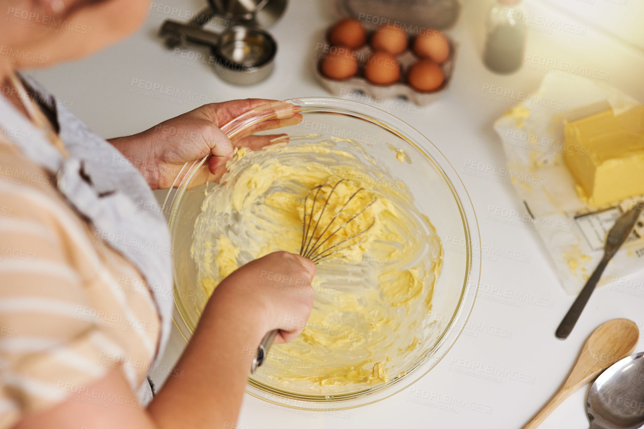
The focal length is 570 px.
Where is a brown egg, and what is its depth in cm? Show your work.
Pixel: (425, 76)
Opposite edges: (407, 76), (444, 76)
Apparent size = 444 - 407 = 37 px
True size ≈ 3.9 cm
Depth = focal length × true size / apparent size = 570 × 3.9 / 37 = 60.1 cm
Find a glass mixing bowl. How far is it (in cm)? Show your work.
Pixel: (426, 198)
Opposite edges: (169, 195), (478, 265)
Apparent size = √((478 - 169)² + (265 - 195)²) = 317 px
True size ≈ 29.0 cm
Depth = focal length × true size / apparent size = 570 × 29.0 / 317 = 52.1 cm
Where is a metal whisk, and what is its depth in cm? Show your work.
Pixel: (327, 231)
Opposite edges: (313, 262), (342, 179)
Apparent size = √((342 - 313)² + (262 - 179)²) = 88 px
True size ≈ 8.8 cm
Depth = focal length × true size / apparent size = 570 × 8.8 / 88 = 57.0 cm
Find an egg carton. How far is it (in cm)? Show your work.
Pixel: (384, 89)
Opposite edges: (316, 72), (450, 79)
Apparent size = √((450 - 316)² + (79 - 72)²) = 134 px
True size ≈ 14.4 cm
Depth = focal length × true size / apparent size = 570 × 14.4 / 134 = 61.3 cm
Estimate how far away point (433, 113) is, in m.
0.629
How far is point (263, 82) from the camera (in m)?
0.642
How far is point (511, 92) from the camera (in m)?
0.635
